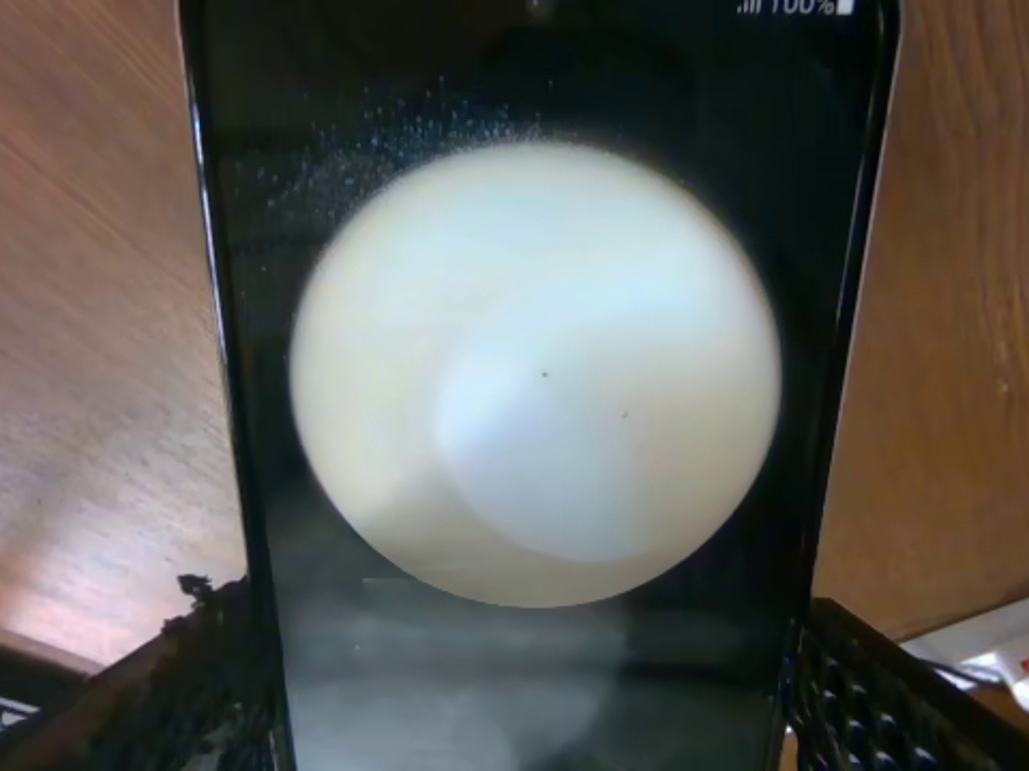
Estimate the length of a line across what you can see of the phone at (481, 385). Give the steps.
Actual span ≈ 7.0 cm
Edge pixels: (228, 385), (841, 385)
Span in pixels = 841 - 228 = 613 px
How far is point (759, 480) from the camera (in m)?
0.08
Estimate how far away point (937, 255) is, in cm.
25.8
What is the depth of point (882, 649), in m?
0.08
